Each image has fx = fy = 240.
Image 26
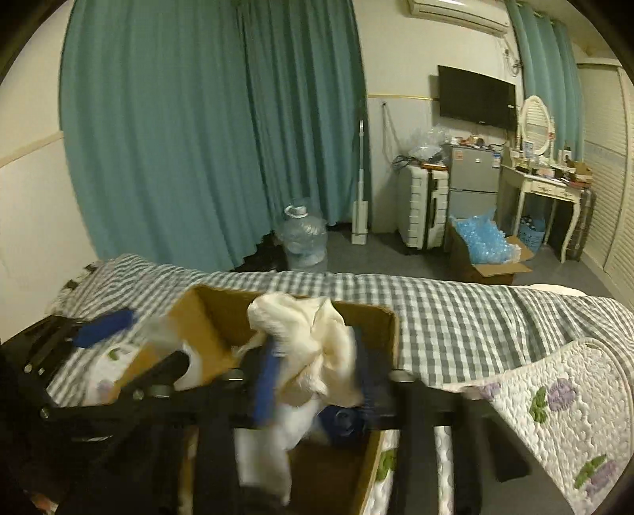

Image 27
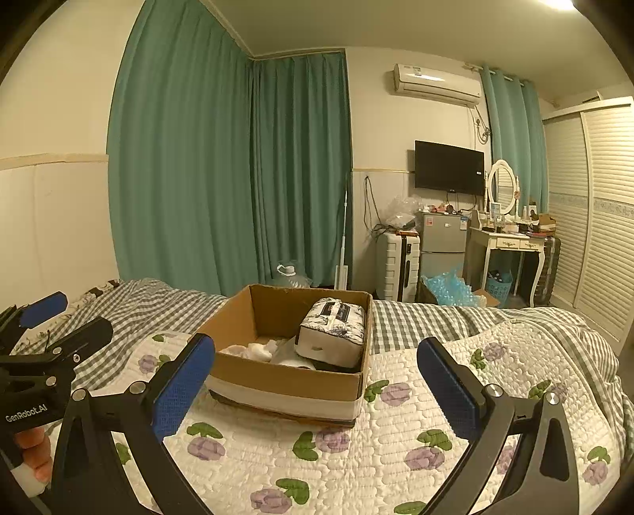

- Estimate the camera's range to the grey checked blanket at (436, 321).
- 0.464 meters
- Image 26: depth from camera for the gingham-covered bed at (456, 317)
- 0.292 meters
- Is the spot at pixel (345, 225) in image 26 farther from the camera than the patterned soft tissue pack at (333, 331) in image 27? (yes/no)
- yes
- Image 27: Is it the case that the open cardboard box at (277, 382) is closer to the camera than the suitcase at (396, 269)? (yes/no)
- yes
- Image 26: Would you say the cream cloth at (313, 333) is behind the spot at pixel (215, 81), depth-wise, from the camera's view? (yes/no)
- no
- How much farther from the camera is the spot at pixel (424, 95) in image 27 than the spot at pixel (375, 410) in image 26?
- 1.600 meters
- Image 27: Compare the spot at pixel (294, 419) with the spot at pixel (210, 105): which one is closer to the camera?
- the spot at pixel (294, 419)
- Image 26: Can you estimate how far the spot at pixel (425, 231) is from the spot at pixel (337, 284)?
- 1.398 meters
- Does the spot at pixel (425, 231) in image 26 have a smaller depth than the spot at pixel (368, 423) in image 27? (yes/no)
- no
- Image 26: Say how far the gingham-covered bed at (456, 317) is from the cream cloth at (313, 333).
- 0.265 meters
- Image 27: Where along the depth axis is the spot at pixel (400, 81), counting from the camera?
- 1.565 meters
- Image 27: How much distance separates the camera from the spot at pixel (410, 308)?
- 0.516 meters
